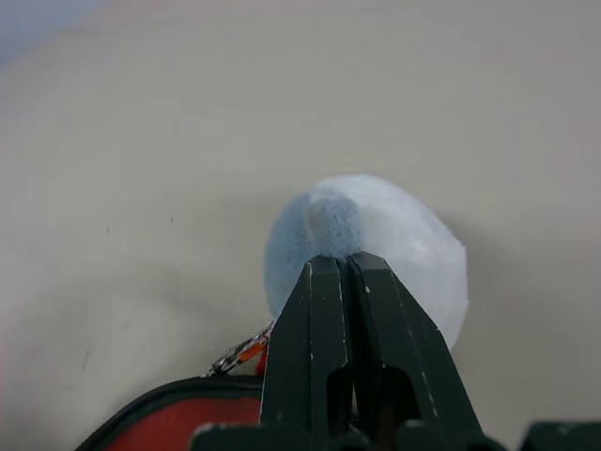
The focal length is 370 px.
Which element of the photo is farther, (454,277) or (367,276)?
(454,277)

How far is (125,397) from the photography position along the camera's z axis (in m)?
0.19

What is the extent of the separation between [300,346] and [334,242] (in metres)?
0.04

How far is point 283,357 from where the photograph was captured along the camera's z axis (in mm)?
62

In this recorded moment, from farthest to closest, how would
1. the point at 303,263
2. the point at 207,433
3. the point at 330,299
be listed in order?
the point at 303,263 > the point at 330,299 > the point at 207,433

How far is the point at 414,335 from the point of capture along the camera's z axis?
6.5 cm

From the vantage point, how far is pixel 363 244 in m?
0.10

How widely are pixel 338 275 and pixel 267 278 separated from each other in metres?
0.05

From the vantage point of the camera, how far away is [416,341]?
0.06 m

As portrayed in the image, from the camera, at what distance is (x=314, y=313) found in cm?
6.9

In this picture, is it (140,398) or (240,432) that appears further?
(140,398)

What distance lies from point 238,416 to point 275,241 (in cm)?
7.6

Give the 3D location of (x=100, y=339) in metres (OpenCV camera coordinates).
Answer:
(-0.117, 0.068, 0.217)

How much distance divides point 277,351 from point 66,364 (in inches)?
8.30

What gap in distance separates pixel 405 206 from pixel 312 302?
58 mm

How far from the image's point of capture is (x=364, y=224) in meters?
0.10

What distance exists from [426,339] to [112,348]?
0.20 m

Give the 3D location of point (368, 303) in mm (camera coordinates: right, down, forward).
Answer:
(14, 15, 71)

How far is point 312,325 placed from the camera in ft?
0.22

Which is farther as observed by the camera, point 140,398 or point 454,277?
point 140,398

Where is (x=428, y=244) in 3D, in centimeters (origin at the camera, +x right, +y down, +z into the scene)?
(4.1, 0.6, 11.4)

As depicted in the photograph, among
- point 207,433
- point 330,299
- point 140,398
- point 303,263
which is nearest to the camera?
point 207,433

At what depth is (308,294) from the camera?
7.4 cm
